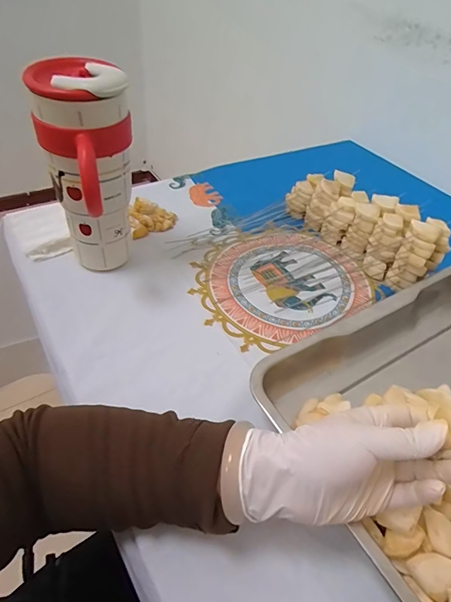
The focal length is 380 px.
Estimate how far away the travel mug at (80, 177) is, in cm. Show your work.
Endpoints: (69, 57), (120, 267)
Real span ~ 25.8 cm
Apparent span = sqrt((120 - 69)**2 + (267 - 57)**2) = 216 px
Depth = focal length * real span / apparent span = 380 * 25.8 / 216 = 45.4 cm
